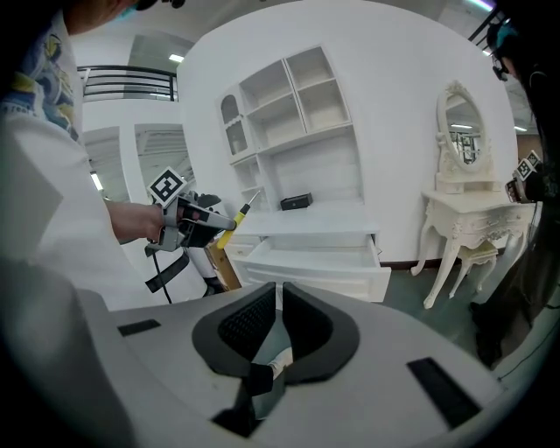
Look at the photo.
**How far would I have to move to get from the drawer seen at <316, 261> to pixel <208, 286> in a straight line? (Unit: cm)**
118.3 cm

